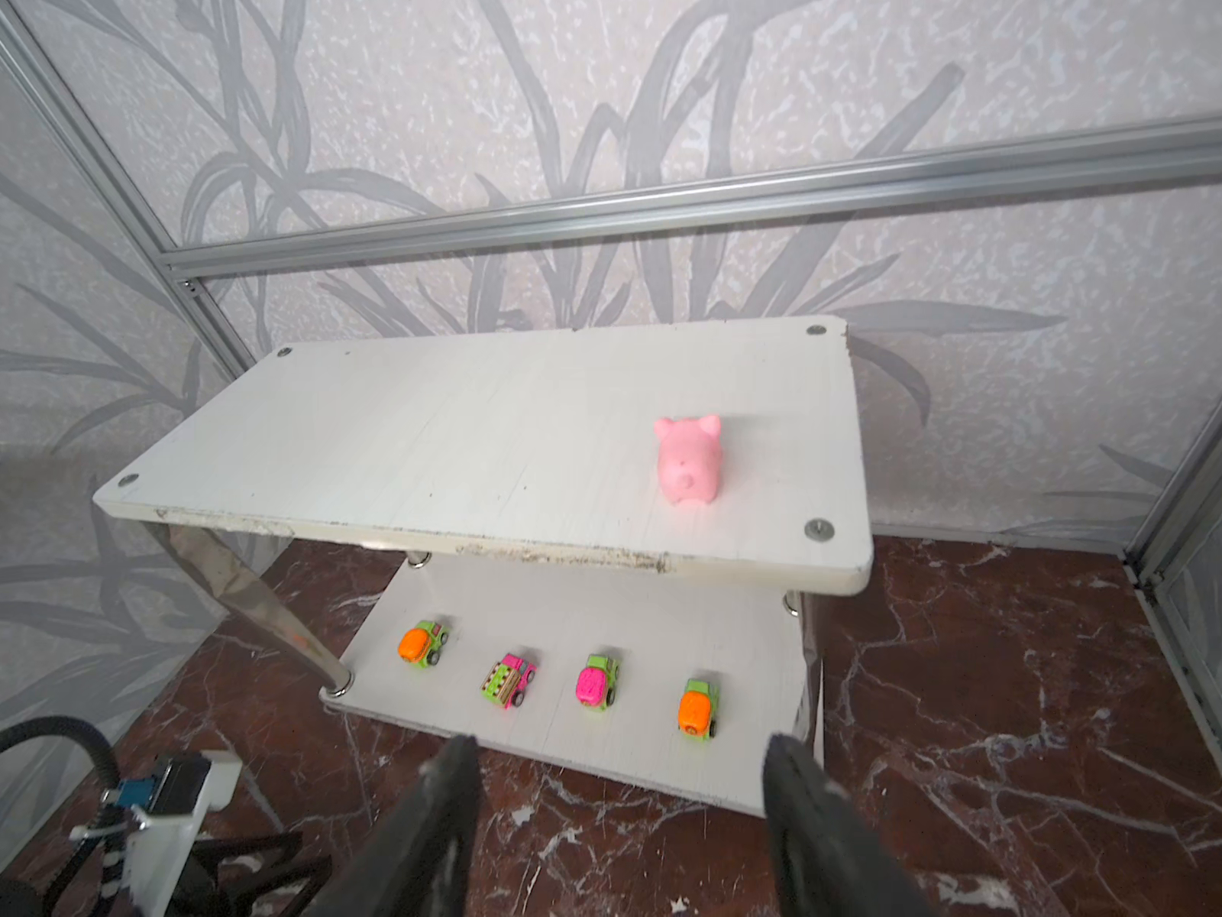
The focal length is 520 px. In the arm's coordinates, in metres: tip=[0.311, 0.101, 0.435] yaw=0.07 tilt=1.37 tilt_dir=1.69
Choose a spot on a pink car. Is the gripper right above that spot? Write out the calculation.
Pink car: at (504, 689)
Where the gripper would land: below the image
Error right in the image ≈ -0.167 m
Error up in the image ≈ 0.208 m
Image right, in the arm's axes = (cos(yaw), sin(yaw)) = (cos(0.07), sin(0.07)) = (0.998, 0.070)
Image up, in the arm's axes = (-sin(yaw), cos(yaw)) = (-0.070, 0.998)
Move = error right × image right + error up × image up = -0.167 × (0.998, 0.070) + 0.208 × (-0.070, 0.998) = (-0.181, 0.196) m
Goal = tip + move = (0.311, 0.101) + (-0.181, 0.196) = (0.130, 0.297) m
Length of the move = √((-0.181)² + 0.196²) = 0.267 m
Lined up (within 0.02 m)? 0.267 ≥ 0.02, so no
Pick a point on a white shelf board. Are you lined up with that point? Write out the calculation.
White shelf board: at (468, 444)
Where the gripper would land: below the image
Error right in the image ≈ -0.105 m
Error up in the image ≈ 0.215 m
Image right, in the arm's axes = (cos(yaw), sin(yaw)) = (cos(0.07), sin(0.07)) = (0.998, 0.070)
Image up, in the arm's axes = (-sin(yaw), cos(yaw)) = (-0.070, 0.998)
Move = error right × image right + error up × image up = -0.105 × (0.998, 0.070) + 0.215 × (-0.070, 0.998) = (-0.120, 0.207) m
Goal = tip + move = (0.311, 0.101) + (-0.120, 0.207) = (0.191, 0.308) m
Length of the move = √((-0.120)² + 0.207²) = 0.239 m
Lined up (within 0.02 m)? 0.239 ≥ 0.02, so no
